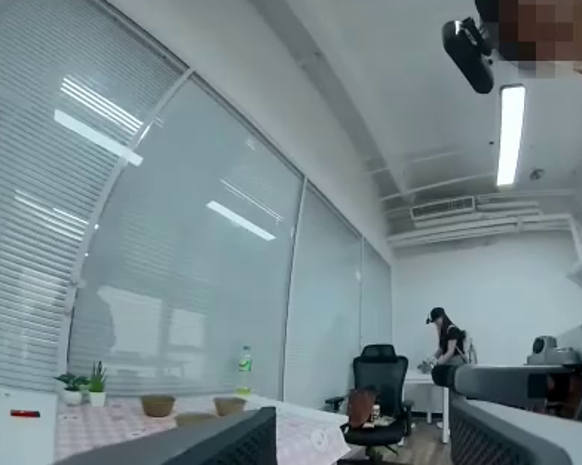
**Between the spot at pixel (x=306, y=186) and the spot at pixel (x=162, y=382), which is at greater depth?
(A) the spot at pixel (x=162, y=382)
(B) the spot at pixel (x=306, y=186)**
(B) the spot at pixel (x=306, y=186)

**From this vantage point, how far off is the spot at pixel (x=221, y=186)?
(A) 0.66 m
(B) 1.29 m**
(B) 1.29 m

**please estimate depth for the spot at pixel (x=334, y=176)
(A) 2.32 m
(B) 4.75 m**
(A) 2.32 m

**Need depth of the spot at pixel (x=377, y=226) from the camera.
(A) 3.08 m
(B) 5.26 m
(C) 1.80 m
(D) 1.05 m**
(A) 3.08 m

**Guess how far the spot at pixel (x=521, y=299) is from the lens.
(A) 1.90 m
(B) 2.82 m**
(A) 1.90 m

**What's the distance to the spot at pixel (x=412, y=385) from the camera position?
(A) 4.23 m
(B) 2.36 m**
(B) 2.36 m

